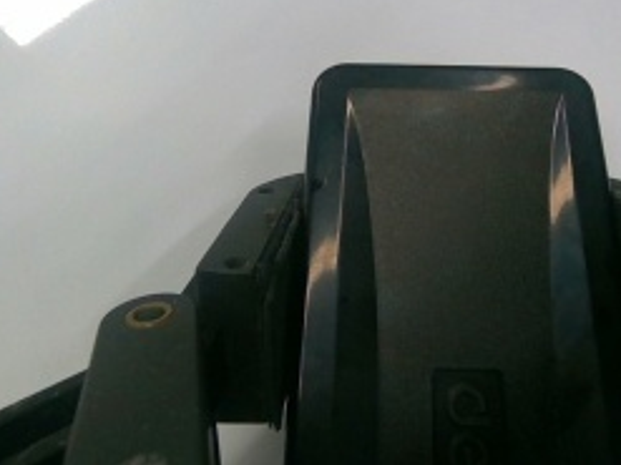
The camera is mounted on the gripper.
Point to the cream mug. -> No cream mug visible
What distance separates the spot at pixel (8, 320) from the camera? Roughly is fine. Say it as you would aloud. -> Thirteen centimetres
What's the depth of the black whiteboard eraser at (461, 285) in this frame? Roughly is fine. Say it as you would aloud. -> Eight centimetres
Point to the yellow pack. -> Not found
